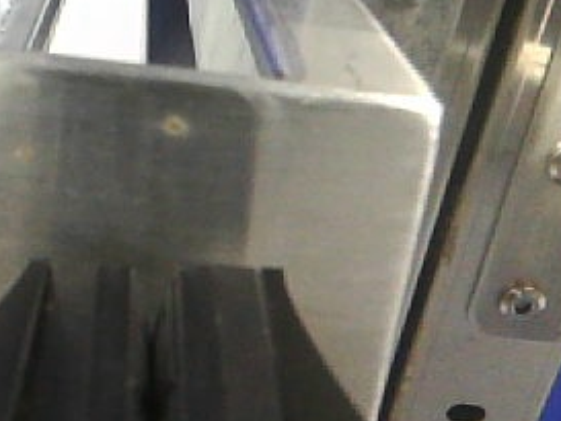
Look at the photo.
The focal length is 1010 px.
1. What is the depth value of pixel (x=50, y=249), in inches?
Around 4.9 in
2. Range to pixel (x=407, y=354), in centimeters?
Around 35.0 cm
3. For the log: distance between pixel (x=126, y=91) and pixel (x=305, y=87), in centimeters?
Around 2.7 cm
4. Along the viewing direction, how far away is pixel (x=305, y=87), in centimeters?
Around 13.2 cm
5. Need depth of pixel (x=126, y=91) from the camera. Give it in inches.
Around 4.6 in
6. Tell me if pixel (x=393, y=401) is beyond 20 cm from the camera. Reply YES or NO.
YES
